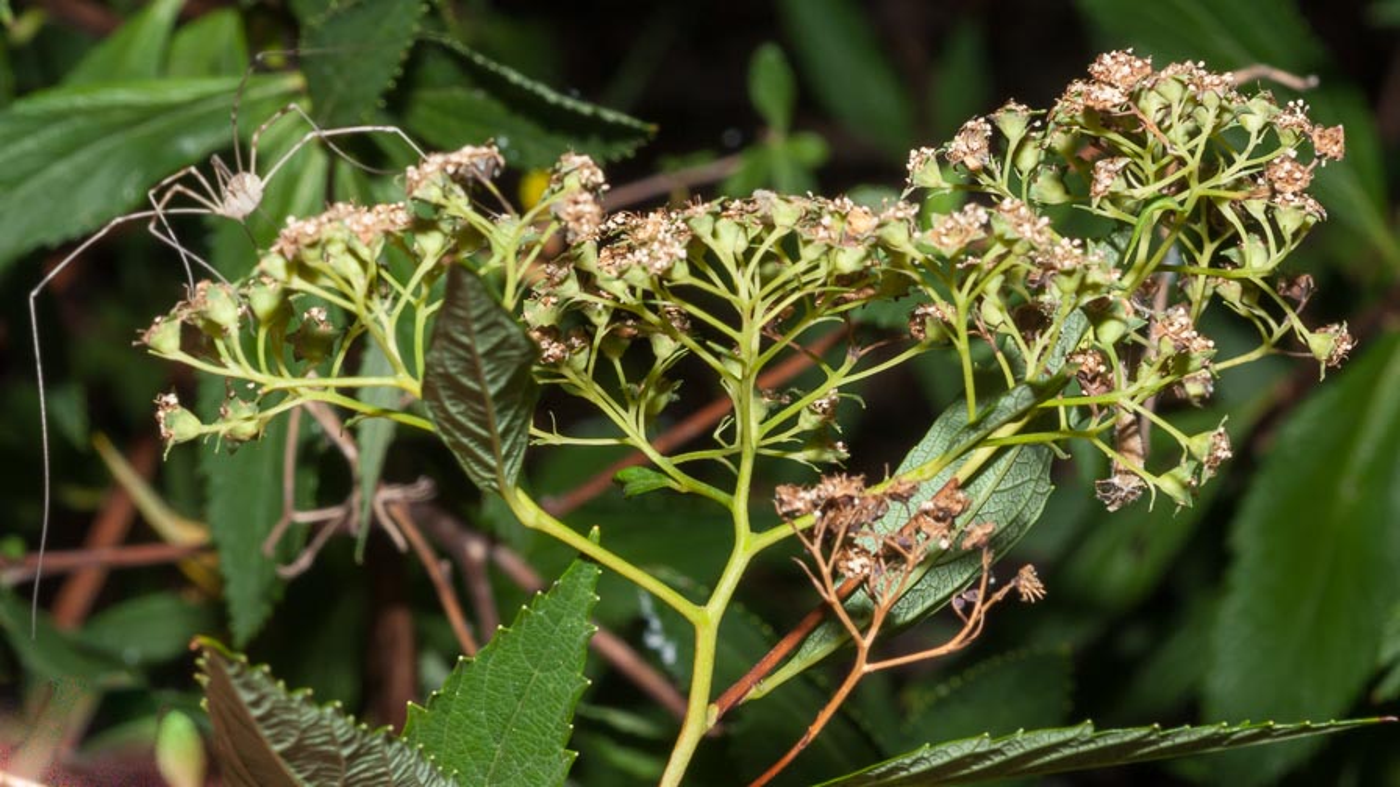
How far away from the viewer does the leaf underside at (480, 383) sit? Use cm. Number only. 16.4
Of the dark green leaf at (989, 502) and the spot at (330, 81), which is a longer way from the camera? spot at (330, 81)
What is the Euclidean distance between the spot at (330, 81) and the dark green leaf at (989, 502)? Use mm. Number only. 102
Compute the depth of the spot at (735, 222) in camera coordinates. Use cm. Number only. 17.6
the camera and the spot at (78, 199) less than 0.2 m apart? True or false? false
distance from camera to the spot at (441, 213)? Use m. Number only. 0.175
